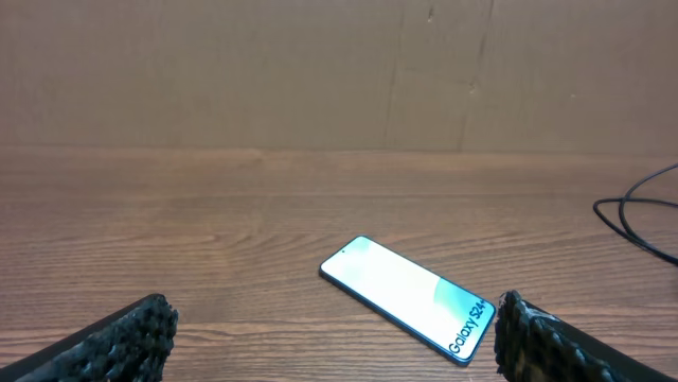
Operator: Is the phone at (x=436, y=311) on the gripper's right or left side?
Robot: It's right for the phone at (x=436, y=311).
Operator: Along the approach vector, what's the offset from the TCP to the phone at (x=436, y=311)? Roughly is fine.
Robot: Something like 0.16 meters.
